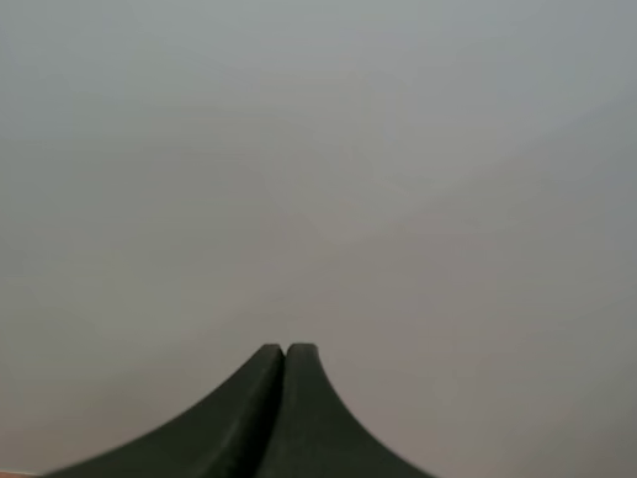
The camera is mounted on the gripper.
For this image, determine the depth of the spot at pixel 263,122. [mm] Answer in JSON.
Answer:
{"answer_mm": 341}
Find the depth of the spot at pixel 164,451. [mm] Answer in JSON.
Answer:
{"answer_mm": 63}
The spot at pixel 306,265 — depth (mm)? Answer in JSON.
Answer:
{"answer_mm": 391}
Give me the depth of the spot at pixel 105,279. [mm] Answer in JSON.
Answer:
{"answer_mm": 417}
Need depth of the spot at pixel 38,102 from the camera. [mm] Answer in JSON.
Answer:
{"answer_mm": 352}
Going by depth from the camera, is the spot at pixel 438,113 the nearer one relative to the spot at pixel 470,368? Answer in JSON.
Answer:
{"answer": true}
Please estimate how far the spot at pixel 105,279 lies from the spot at pixel 164,451. [mm] Answer in JSON.
Answer:
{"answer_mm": 390}
